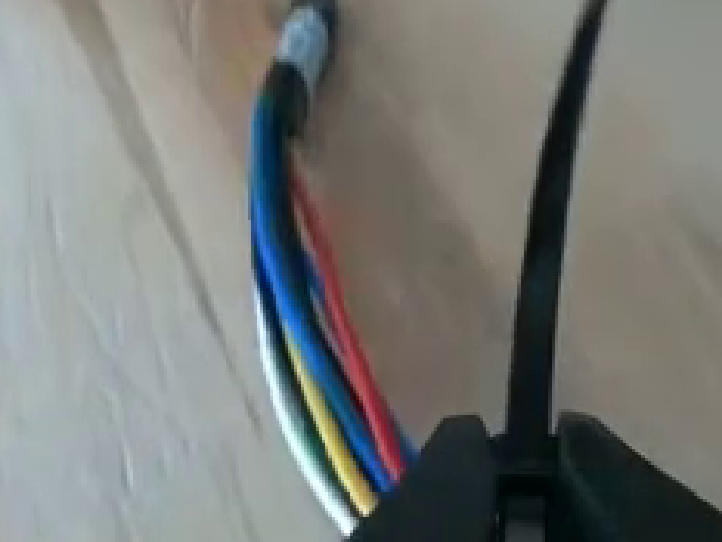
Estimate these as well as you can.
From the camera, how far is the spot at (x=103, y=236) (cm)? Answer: About 19.0 centimetres
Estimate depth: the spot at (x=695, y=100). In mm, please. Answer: About 174 millimetres
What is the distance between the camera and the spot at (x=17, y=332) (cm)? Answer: About 18.0 centimetres
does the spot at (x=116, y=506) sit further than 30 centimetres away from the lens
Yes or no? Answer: No
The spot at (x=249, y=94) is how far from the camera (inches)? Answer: About 8.1 inches
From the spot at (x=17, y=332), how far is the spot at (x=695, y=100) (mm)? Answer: About 126 millimetres
